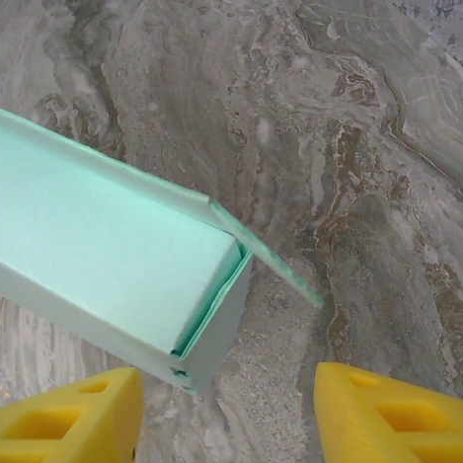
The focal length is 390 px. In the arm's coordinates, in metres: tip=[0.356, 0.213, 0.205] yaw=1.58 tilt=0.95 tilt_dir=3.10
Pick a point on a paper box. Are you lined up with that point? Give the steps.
Paper box: pixel (115, 252)
Spot straight below the gripper: (211, 426)
Error right in the picture ≈ -0.031 m
Error up in the picture ≈ 0.035 m
Picture right, in the arm's axes = (cos(yaw), sin(yaw)) = (cos(1.58), sin(1.58)) = (-0.009, 1.000)
Picture up, in the arm's axes = (-sin(yaw), cos(yaw)) = (-1.000, -0.009)
Move = error right × picture right + error up × picture up = -0.031 × (-0.009, 1.000) + 0.035 × (-1.000, -0.009) = (-0.035, -0.031) m
Target = tip + move = (0.356, 0.213) + (-0.035, -0.031) = (0.321, 0.182) m
Length of the move = √((-0.035)² + (-0.031)²) = 0.047 m
Lined up (within 0.02 m)? 0.047 ≥ 0.02, so no
